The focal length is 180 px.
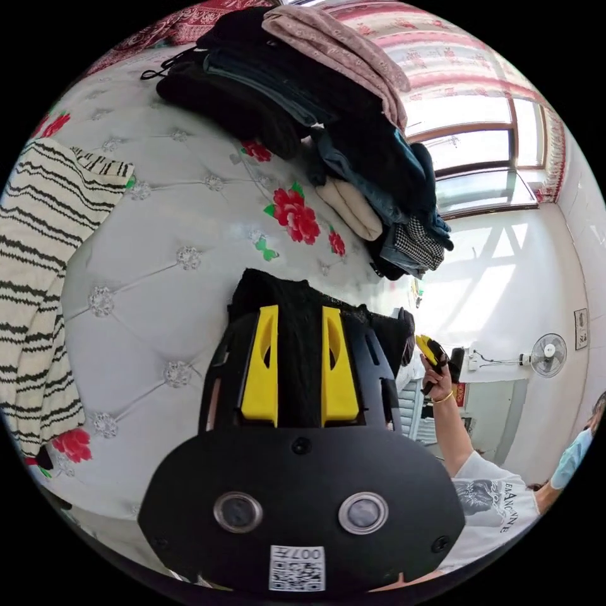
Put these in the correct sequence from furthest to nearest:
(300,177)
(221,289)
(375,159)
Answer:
(300,177) > (375,159) > (221,289)

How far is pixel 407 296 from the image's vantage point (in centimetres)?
137.3

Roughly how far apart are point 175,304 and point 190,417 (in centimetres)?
14.4

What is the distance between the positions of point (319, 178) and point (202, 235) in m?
0.38

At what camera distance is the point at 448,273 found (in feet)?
5.54

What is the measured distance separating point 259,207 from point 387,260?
1.735 feet

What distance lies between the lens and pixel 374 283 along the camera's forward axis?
711mm

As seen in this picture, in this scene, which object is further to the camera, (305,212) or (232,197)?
(305,212)

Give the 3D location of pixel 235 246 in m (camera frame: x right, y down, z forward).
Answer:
(-0.107, -0.097, 0.255)

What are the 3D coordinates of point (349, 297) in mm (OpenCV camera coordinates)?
(134, -36, 521)

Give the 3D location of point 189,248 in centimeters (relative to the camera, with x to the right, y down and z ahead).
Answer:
(-15.4, -8.0, 19.9)

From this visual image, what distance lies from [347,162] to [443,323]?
2.09 metres

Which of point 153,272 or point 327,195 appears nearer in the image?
point 153,272

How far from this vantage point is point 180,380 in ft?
0.57

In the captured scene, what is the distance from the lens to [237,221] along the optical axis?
25.9cm

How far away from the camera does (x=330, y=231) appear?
18.77 inches

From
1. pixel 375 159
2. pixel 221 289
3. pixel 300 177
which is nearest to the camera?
pixel 221 289

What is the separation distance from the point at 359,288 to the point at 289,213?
1.138 ft

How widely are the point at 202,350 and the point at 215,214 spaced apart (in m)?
0.20

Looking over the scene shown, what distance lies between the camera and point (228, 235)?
0.25 m

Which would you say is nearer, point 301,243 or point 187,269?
point 187,269

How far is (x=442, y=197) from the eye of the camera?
1.55 m

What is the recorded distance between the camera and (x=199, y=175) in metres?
0.20
